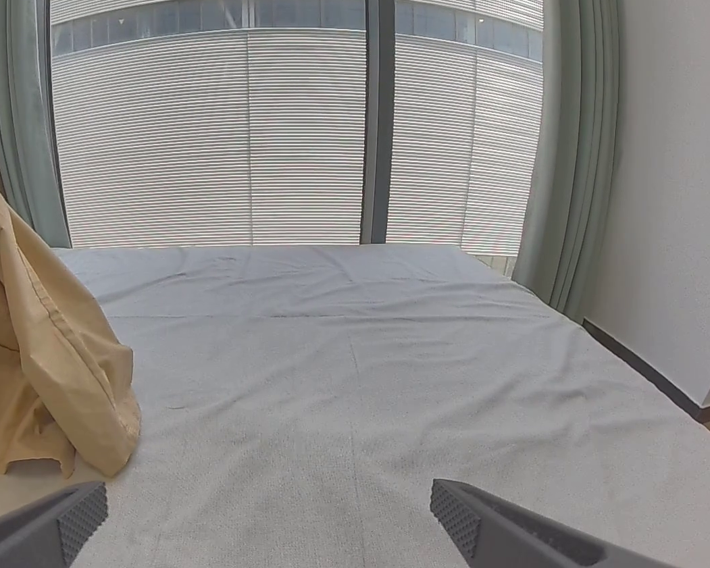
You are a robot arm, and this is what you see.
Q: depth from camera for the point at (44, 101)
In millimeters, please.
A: I'd say 994 mm.
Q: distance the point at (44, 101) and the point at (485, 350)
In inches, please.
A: roughly 70.4 in
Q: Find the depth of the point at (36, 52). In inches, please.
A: The camera is 34.2 in from the point at (36, 52).
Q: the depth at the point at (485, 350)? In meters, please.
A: Estimated at 0.702 m.
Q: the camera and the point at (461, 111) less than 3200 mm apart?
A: Yes
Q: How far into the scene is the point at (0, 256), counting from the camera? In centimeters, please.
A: 24.3 cm.
